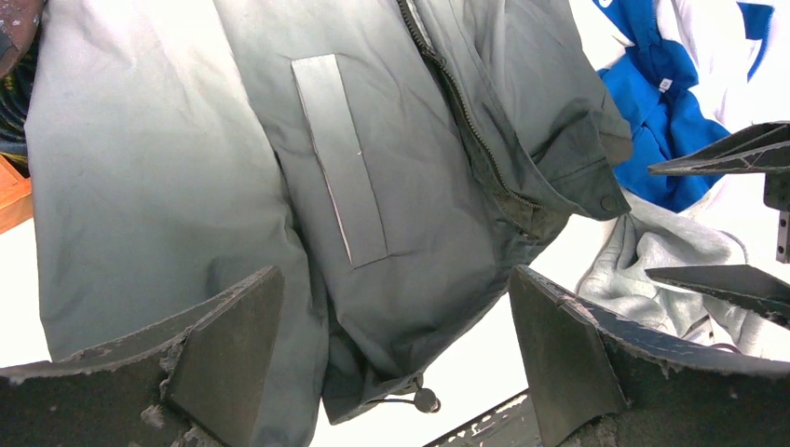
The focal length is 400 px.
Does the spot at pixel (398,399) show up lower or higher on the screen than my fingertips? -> lower
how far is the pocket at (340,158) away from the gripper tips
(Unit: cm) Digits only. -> 16.9
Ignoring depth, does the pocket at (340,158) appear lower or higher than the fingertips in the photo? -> higher
